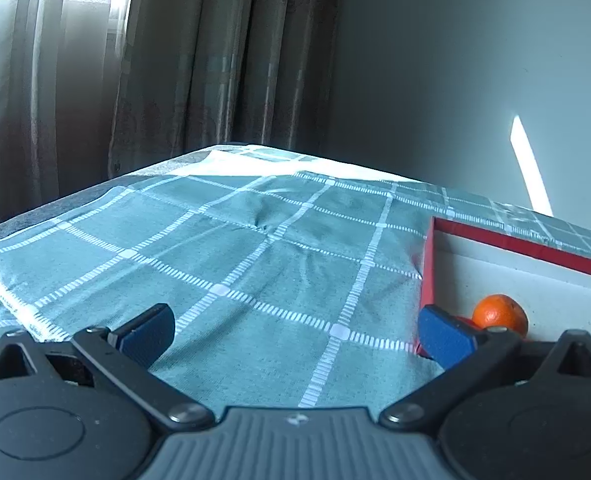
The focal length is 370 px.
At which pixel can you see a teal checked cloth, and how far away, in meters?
(233, 250), 0.316 meters

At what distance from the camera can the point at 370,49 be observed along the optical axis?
1.159 meters

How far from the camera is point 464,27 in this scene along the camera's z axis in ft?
3.153

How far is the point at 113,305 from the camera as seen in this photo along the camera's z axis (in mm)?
221

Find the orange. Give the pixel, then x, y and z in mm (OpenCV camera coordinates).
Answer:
(499, 312), at (136, 50, 217)

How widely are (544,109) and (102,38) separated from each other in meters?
1.218

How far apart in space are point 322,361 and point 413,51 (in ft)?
3.868

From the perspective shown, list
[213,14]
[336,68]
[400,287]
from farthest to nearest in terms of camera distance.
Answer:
1. [336,68]
2. [213,14]
3. [400,287]

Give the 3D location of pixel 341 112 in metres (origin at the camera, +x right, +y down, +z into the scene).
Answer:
(0.169, -0.463, 1.291)

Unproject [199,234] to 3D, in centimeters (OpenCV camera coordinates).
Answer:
(-8.8, -0.5, 33.2)

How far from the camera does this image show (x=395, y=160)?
4.057 ft

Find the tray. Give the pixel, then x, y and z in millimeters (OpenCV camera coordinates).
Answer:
[426, 270], at (100, 24, 269)

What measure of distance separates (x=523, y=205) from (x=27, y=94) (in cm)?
134.9

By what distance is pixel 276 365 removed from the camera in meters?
0.205

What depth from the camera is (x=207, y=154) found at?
60.0 centimetres

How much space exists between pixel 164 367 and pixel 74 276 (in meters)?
0.117

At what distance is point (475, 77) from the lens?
0.997 metres

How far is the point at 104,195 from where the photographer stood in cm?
38.0

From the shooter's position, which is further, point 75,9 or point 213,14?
point 213,14

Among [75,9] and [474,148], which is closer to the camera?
[75,9]
